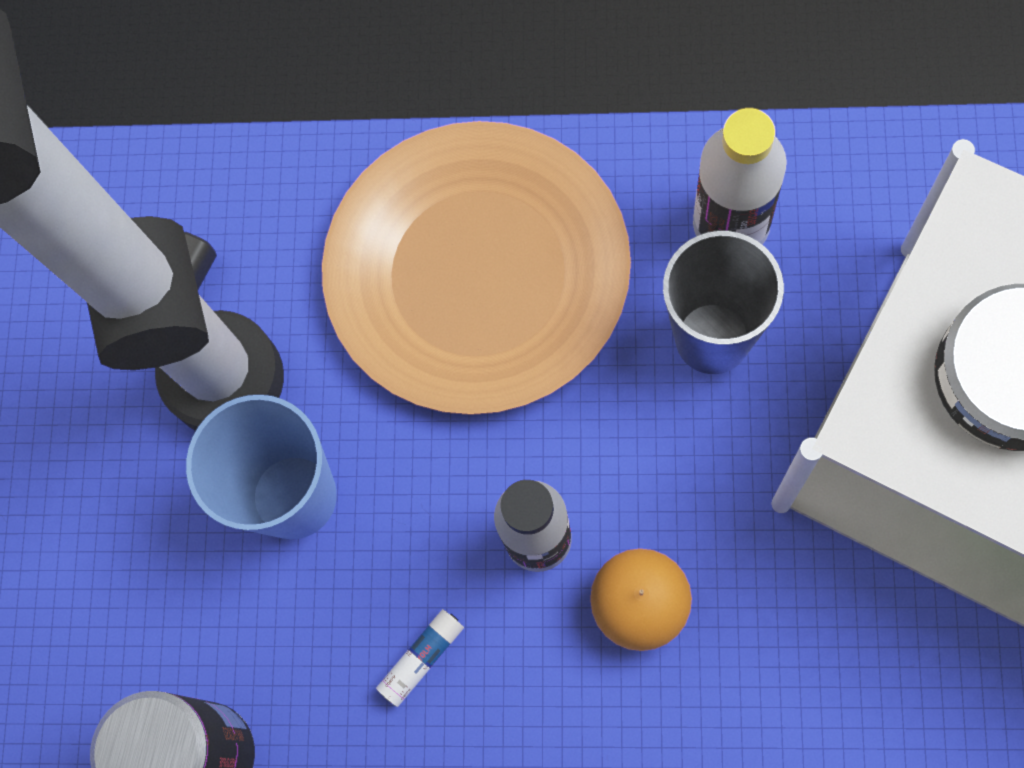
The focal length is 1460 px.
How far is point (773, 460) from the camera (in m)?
0.954
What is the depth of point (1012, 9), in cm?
175.6
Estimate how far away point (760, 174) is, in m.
0.881
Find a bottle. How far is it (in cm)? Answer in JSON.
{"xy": [533, 525], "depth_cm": 83.4}
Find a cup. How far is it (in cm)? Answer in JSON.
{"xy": [720, 298], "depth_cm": 96.9}
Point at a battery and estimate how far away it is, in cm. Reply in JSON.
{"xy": [420, 657], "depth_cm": 91.9}
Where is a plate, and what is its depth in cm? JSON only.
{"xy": [476, 267], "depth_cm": 100.0}
